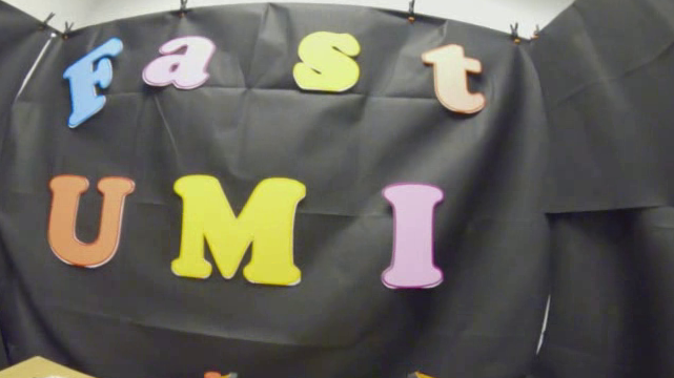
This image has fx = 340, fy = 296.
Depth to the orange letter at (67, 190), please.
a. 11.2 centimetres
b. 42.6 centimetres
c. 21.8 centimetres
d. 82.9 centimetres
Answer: d.
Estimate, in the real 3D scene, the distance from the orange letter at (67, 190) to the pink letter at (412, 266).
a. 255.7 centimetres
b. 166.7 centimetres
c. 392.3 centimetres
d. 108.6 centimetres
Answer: d.
